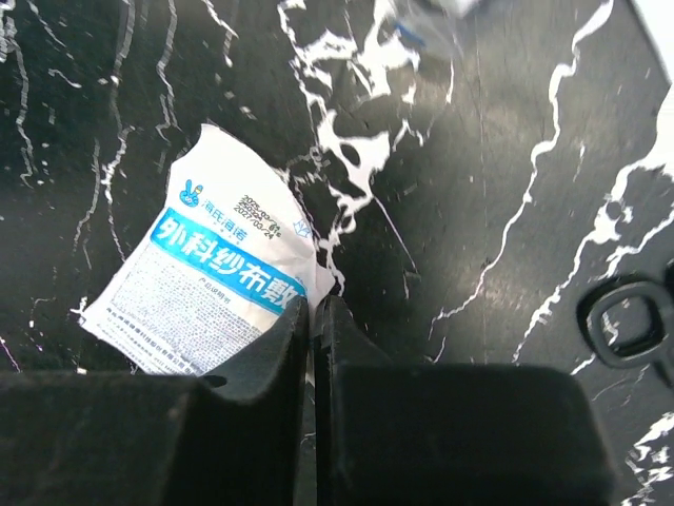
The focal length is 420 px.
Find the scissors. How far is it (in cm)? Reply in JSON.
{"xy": [654, 347], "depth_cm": 14.9}
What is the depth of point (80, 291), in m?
0.191
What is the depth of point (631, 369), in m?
0.157
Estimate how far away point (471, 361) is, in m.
0.167
